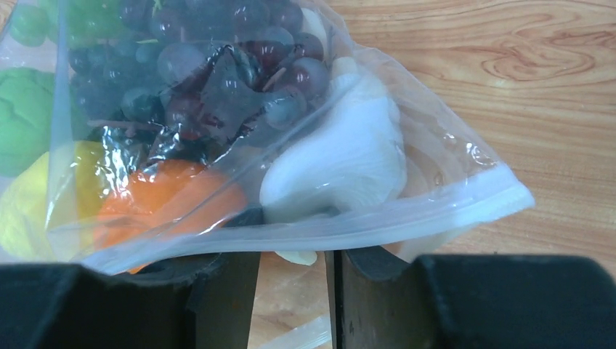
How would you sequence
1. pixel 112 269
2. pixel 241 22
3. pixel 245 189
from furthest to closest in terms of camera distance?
1. pixel 241 22
2. pixel 245 189
3. pixel 112 269

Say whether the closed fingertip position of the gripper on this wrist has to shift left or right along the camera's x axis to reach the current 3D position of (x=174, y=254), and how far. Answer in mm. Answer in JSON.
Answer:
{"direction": "left", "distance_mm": 31}

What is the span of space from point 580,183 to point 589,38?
6.8 centimetres

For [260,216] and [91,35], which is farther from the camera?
[91,35]

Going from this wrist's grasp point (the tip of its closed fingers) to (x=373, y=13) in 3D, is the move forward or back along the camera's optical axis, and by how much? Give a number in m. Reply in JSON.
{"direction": "forward", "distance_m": 0.027}

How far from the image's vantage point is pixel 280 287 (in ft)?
0.59

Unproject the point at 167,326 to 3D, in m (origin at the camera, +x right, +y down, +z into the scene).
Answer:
(-0.025, 0.028, 0.057)

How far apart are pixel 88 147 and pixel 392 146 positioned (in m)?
0.15

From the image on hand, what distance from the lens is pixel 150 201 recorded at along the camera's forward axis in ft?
0.45

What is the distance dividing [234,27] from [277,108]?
4.9cm

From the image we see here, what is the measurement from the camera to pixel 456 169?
6.15 inches

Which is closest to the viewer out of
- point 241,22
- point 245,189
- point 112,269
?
point 112,269

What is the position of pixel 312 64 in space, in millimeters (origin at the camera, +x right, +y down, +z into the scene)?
(4, -49, 141)

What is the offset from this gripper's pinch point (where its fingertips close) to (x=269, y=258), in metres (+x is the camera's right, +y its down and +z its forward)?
(-0.015, 0.033, 0.035)

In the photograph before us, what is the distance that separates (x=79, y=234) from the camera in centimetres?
15.1

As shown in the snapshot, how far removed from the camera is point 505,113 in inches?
5.99

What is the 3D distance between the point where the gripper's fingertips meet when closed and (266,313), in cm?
7.4

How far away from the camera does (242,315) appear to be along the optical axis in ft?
0.36

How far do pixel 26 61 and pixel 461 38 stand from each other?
0.26 metres

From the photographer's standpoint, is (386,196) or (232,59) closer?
(386,196)

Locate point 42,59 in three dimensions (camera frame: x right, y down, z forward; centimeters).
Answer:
(-16.8, -7.2, 19.7)

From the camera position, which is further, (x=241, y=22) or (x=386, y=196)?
(x=241, y=22)

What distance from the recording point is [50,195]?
160mm

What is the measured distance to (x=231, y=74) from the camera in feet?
0.47

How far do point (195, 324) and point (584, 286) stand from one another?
6.4 cm

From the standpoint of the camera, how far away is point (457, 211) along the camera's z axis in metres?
0.13

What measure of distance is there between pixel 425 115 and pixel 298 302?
12.3 centimetres
